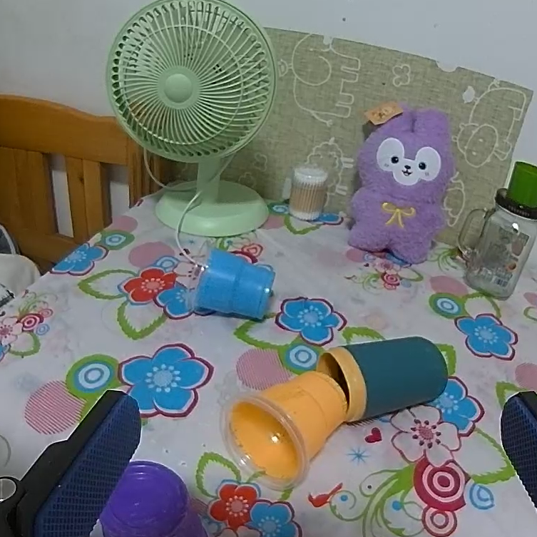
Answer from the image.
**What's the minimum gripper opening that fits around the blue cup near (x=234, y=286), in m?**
0.073 metres

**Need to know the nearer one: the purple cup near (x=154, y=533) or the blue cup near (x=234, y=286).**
The purple cup is closer to the camera.

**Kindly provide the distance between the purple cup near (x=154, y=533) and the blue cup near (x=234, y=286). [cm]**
approx 27.6 centimetres

